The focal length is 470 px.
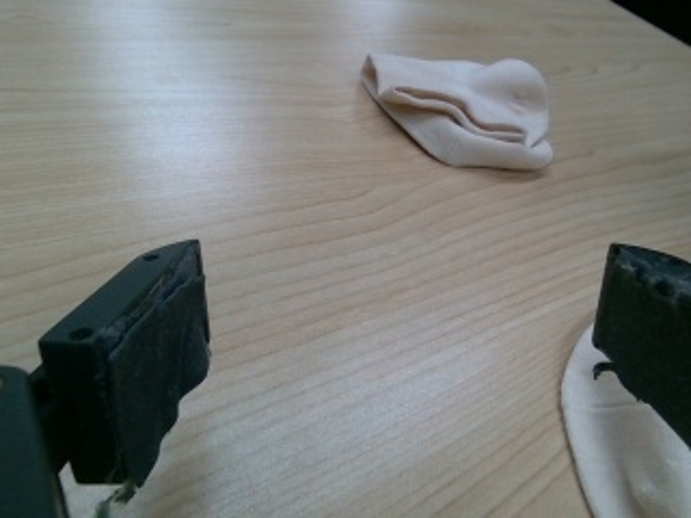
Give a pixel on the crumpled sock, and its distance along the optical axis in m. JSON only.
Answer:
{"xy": [463, 106], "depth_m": 0.225}

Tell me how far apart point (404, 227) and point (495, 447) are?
0.288 ft

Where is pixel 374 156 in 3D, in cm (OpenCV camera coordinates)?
(1.3, -4.7, 21.5)

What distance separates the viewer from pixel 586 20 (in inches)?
18.48

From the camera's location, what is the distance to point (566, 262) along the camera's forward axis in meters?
0.20

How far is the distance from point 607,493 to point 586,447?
13 millimetres

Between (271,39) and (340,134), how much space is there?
94mm

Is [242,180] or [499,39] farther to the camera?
[499,39]

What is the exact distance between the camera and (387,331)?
0.493 ft

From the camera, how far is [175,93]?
0.21 metres

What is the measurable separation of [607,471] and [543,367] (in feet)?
0.11

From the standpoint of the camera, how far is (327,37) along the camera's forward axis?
29.1 cm

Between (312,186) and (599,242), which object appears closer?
(312,186)

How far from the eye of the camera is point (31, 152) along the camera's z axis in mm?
167

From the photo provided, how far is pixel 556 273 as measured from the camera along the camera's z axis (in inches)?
7.43

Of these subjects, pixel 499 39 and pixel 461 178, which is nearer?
pixel 461 178

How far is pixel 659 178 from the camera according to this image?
26.8 cm

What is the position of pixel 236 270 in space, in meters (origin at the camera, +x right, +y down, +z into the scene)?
(-0.035, 0.004, 0.153)
